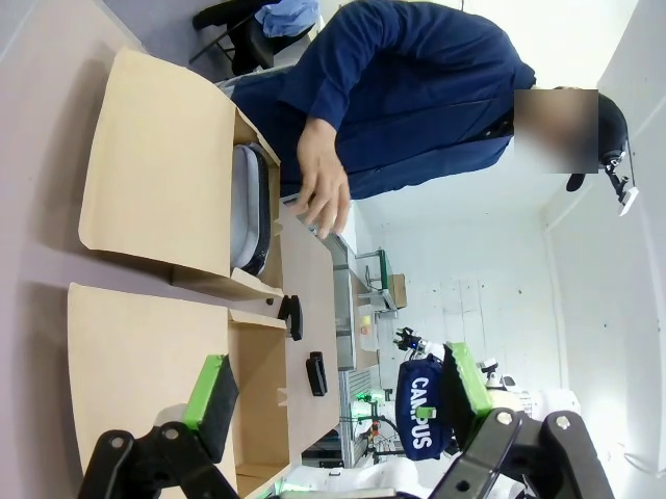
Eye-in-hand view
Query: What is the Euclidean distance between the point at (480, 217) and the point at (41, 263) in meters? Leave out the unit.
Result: 3.83
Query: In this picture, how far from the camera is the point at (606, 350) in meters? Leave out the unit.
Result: 2.30
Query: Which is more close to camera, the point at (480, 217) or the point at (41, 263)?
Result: point at (41, 263)
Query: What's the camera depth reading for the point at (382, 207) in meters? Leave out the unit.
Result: 3.56
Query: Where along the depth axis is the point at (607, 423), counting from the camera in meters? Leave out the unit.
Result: 2.13
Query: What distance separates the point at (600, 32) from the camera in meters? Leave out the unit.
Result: 1.65
